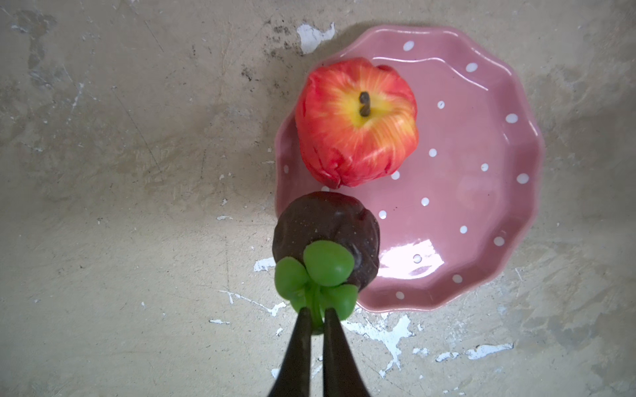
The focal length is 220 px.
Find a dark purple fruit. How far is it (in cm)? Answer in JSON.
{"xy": [327, 227], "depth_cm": 10.6}
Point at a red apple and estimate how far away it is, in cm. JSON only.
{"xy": [356, 123], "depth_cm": 10.7}
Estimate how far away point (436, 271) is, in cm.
18.4
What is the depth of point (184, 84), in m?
0.181
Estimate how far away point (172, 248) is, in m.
0.194
